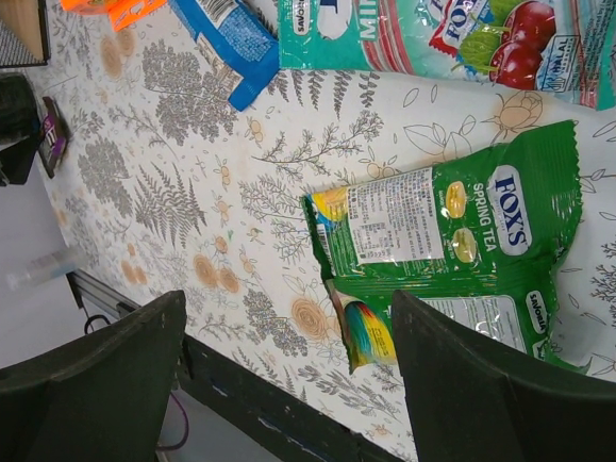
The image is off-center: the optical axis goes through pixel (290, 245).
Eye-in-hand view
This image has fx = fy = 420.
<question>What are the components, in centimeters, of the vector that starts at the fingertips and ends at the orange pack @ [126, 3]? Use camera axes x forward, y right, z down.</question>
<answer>(21.5, -14.4, -23.1)</answer>
